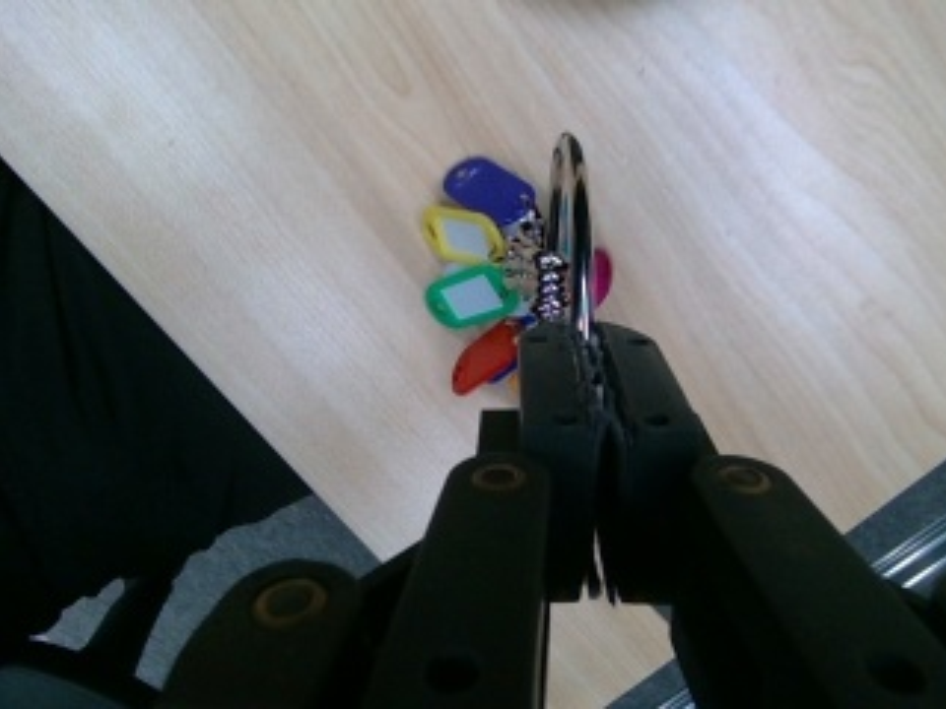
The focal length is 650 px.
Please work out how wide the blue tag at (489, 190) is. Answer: 1.8 cm
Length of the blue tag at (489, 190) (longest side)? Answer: 3.5 cm
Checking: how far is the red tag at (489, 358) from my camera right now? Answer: 25.7 cm
